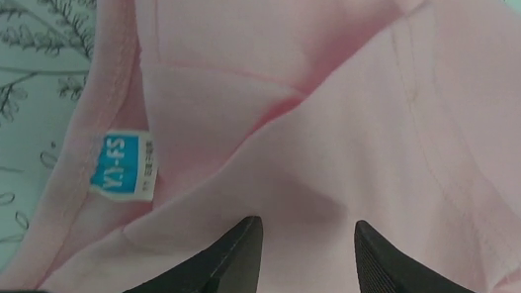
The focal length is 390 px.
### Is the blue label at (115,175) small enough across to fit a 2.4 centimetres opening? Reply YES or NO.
YES

